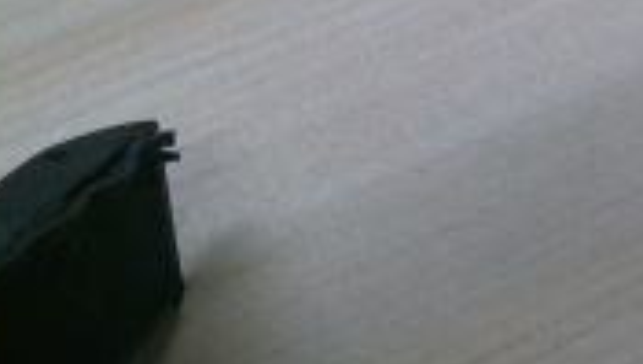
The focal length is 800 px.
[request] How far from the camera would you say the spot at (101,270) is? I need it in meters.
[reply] 0.079 m, roughly.
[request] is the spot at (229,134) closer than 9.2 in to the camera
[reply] yes
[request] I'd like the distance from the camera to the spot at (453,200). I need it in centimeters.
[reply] It's about 10.3 cm away.
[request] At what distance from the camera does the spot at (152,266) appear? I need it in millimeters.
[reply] About 87 mm from the camera.
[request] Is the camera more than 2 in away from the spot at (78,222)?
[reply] yes
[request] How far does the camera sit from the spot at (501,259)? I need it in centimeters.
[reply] Looks like 9.9 cm.
